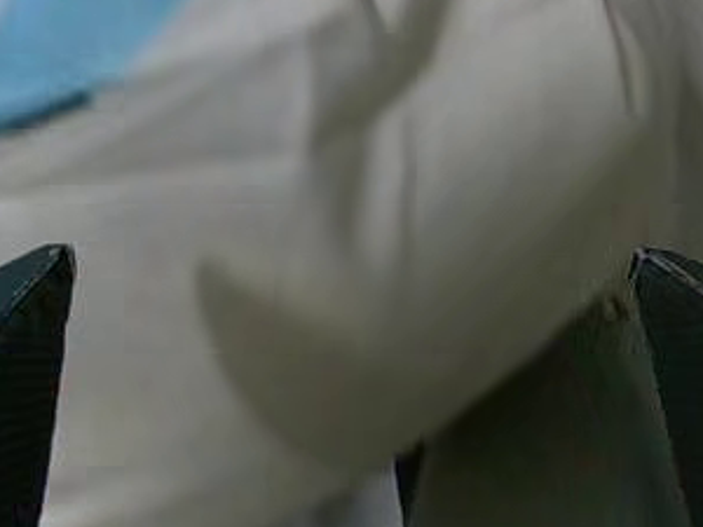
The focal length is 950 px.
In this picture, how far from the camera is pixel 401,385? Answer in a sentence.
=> Pixel 401,385 is at a depth of 6.5in.
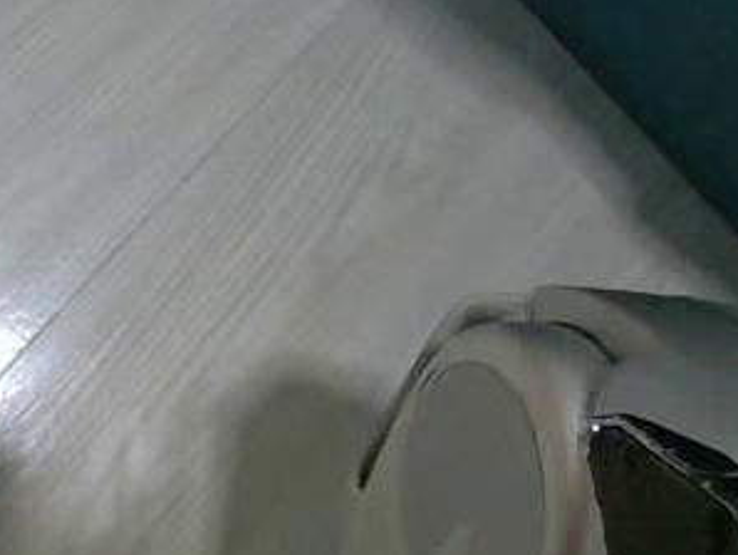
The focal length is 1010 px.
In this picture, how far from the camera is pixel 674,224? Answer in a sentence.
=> Pixel 674,224 is at a depth of 23.7in.
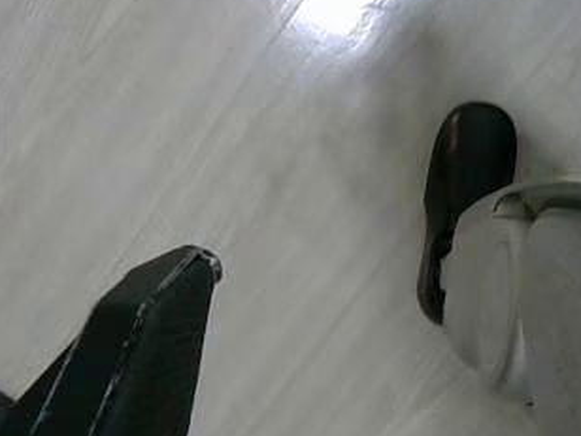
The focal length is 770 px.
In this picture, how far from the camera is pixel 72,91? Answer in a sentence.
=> Pixel 72,91 is at a depth of 27.1in.
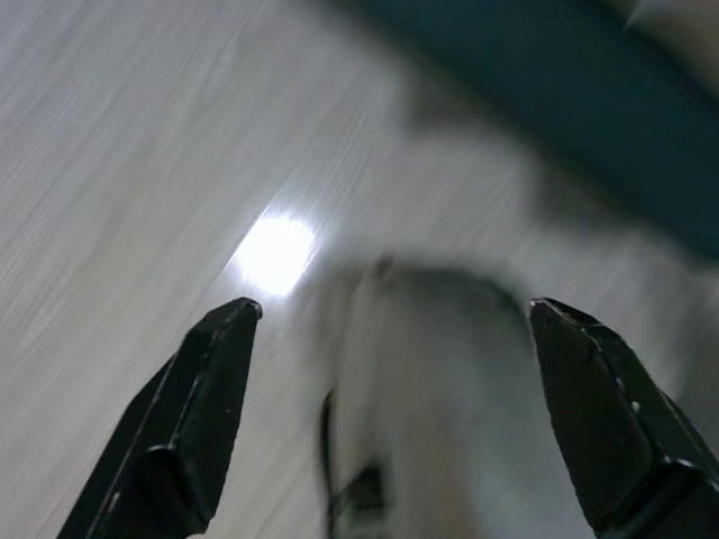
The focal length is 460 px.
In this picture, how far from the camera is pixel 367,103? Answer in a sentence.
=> Pixel 367,103 is at a depth of 20.4in.
